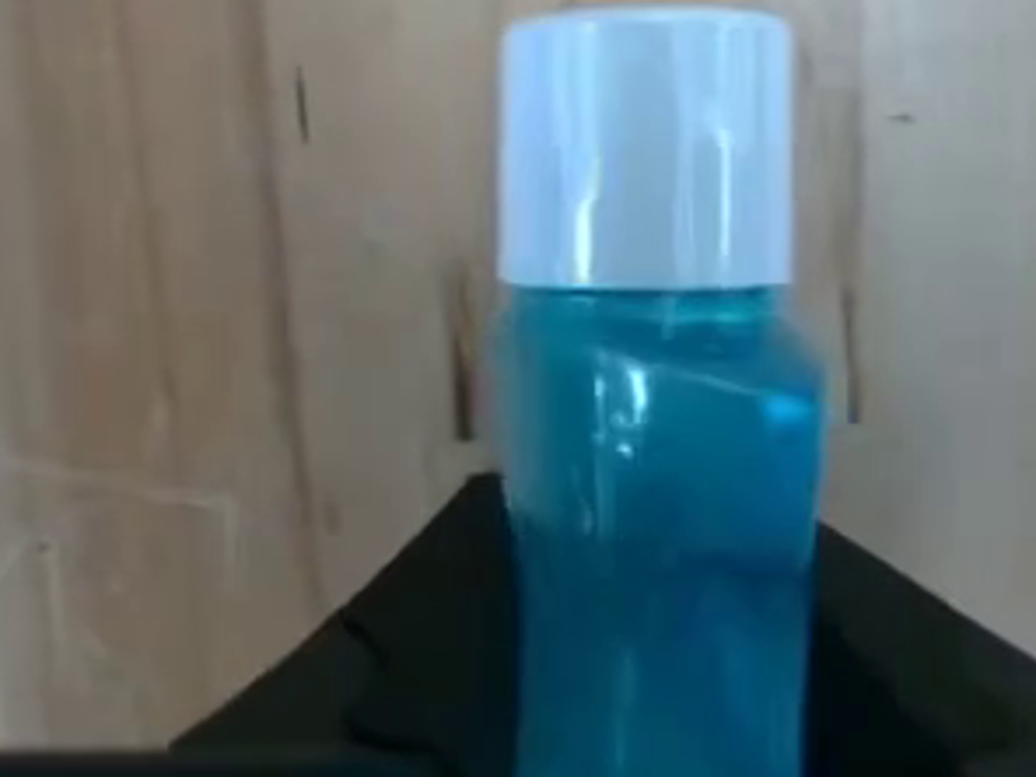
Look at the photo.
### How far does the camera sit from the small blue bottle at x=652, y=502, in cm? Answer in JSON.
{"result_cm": 8.4}

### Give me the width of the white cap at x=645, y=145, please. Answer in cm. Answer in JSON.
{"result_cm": 2.4}

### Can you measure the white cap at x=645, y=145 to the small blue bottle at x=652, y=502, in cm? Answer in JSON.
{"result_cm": 2.7}

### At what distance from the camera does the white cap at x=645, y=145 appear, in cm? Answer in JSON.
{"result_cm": 8.8}

